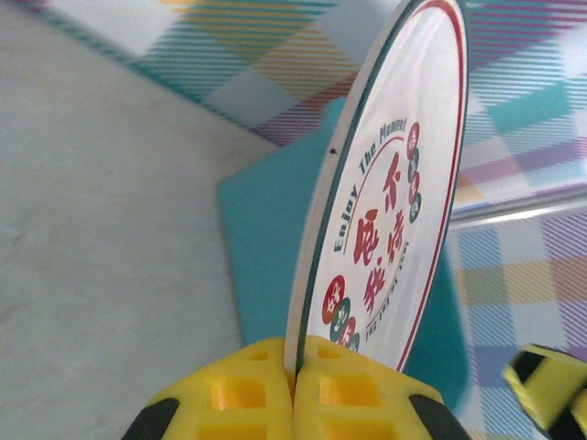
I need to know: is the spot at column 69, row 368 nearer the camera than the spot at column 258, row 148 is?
Yes.
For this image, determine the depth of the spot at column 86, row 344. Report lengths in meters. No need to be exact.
0.29 m.
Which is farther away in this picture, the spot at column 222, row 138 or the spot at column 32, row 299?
The spot at column 222, row 138.
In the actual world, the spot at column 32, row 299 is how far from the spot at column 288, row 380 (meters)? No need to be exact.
0.28 m.
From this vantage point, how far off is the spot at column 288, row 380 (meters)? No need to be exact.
0.07 m.
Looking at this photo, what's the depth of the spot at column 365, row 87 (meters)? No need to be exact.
0.08 m.
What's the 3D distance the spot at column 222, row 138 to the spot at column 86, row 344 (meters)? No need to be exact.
0.27 m.
